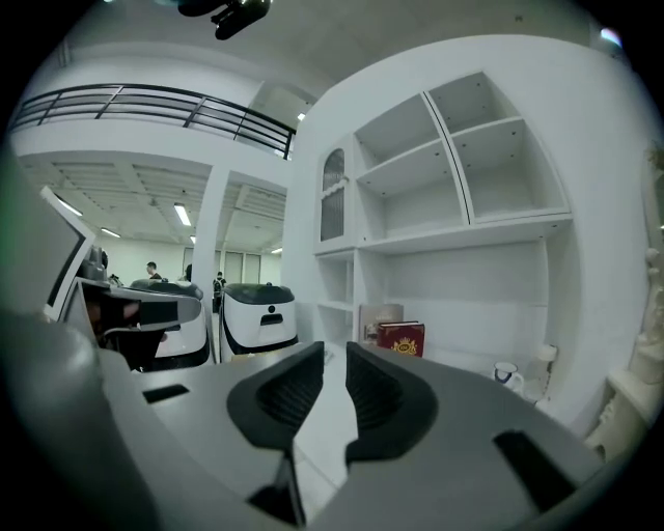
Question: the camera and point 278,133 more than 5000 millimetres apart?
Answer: No

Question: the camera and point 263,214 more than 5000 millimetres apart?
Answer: No

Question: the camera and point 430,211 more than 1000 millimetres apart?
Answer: No

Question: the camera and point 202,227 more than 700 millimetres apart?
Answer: Yes

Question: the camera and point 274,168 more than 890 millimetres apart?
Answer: Yes

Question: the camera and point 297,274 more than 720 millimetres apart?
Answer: Yes

